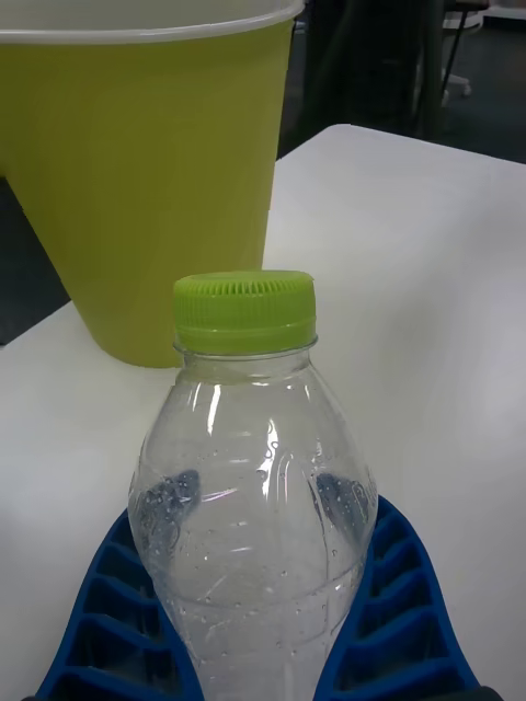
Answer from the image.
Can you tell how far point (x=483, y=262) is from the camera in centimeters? ~46.4 cm
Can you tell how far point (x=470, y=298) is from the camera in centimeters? ~42.2 cm
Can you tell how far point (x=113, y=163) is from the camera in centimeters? ~21.5 cm
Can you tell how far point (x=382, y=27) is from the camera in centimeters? ~113.5 cm
